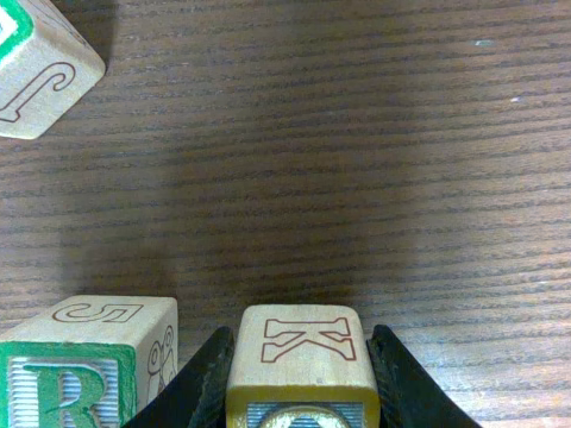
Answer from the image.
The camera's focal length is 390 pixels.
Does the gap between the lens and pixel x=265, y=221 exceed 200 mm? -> No
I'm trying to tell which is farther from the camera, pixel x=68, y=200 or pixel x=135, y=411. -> Between pixel x=68, y=200 and pixel x=135, y=411, the more distant from the lens is pixel x=68, y=200.
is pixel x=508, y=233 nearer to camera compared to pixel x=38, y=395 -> No
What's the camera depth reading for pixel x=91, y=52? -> Along the camera's viewing axis, pixel x=91, y=52 is 96 mm out.
